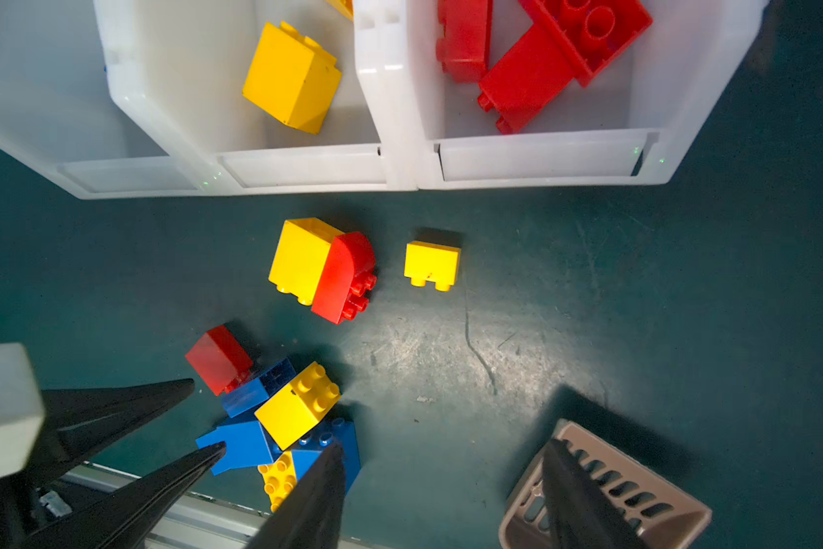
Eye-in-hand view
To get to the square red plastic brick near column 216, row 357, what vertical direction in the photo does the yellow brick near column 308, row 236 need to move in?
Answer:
down
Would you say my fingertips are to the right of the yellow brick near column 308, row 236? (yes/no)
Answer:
yes
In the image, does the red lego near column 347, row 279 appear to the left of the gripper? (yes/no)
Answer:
yes
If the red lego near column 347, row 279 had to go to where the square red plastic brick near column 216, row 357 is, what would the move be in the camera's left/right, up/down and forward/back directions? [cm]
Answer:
11.1 cm to the left, 5.5 cm down, 5.0 cm forward
